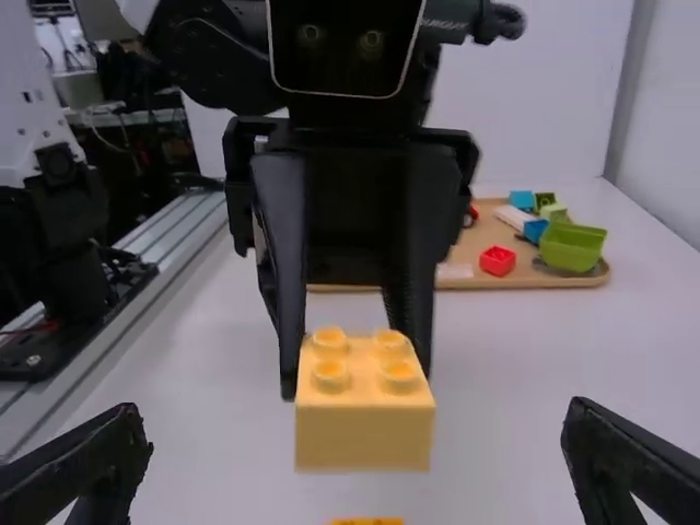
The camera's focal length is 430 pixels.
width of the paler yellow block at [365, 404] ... 1.2 in
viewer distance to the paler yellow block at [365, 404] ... 3.8 in
